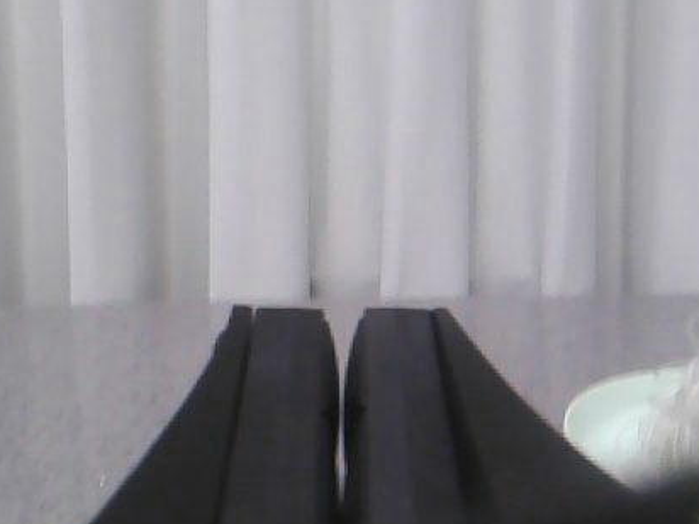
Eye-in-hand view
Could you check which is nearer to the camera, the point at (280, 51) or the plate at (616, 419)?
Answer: The plate at (616, 419), I think.
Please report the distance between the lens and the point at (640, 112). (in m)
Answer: That's 0.744 metres.
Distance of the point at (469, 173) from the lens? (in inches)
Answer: The point at (469, 173) sits about 28.9 inches away.
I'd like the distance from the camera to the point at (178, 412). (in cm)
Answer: Roughly 9.0 centimetres.
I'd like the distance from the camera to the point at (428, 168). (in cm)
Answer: About 71.6 centimetres.
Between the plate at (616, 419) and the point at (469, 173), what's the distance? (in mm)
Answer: Roughly 316 millimetres in a straight line.
